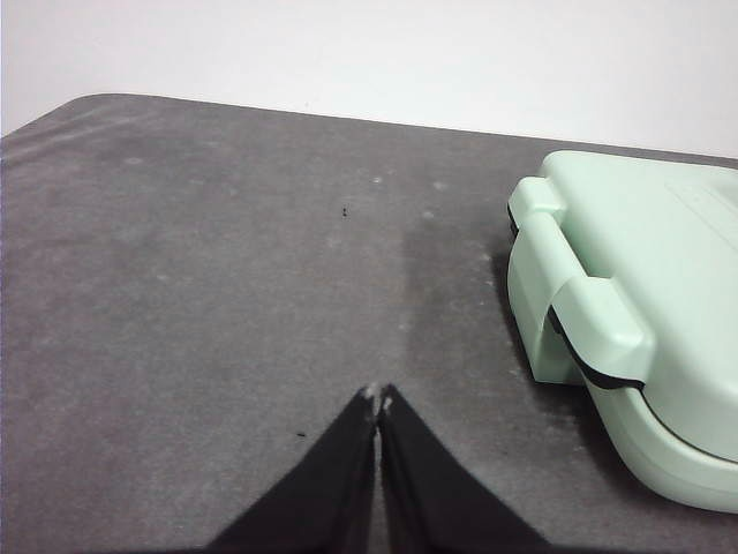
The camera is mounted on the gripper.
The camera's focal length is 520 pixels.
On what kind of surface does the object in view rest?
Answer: A dark grey, flat surface.
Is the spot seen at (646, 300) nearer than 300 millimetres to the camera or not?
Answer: Yes
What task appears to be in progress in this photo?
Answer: No task is clearly under way, as the gripper is not holding or touching any visible object.
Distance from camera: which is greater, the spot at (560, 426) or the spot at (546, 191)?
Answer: I think the spot at (546, 191).
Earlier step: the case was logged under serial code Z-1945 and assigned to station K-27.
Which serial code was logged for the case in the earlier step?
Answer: The serial code logged for the case was Z-1945.
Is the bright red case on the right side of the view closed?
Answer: The case on the right is pale green rather than bright red, and it appears to be closed.
